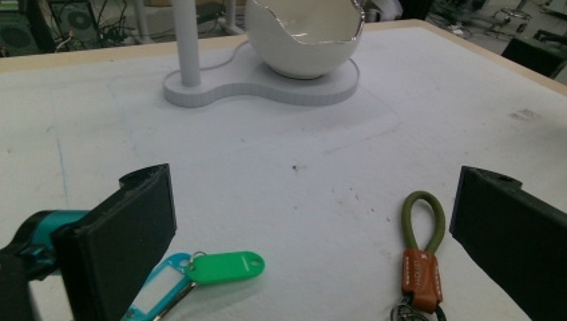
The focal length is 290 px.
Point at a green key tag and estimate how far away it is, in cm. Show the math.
Location: (221, 268)
Opposite edges: (186, 271), (263, 264)
Size in pixels = sqrt((263 - 186)^2 + (271 - 264)^2) = 77 px
Physical size ≈ 4.7 cm
Depth = focal length * physical size / size in pixels = 290 * 4.7 / 77 = 17.7 cm
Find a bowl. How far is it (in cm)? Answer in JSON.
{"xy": [304, 32], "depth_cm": 37.5}
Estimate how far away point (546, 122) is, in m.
0.38
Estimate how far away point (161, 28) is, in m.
1.99
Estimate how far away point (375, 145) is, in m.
0.30
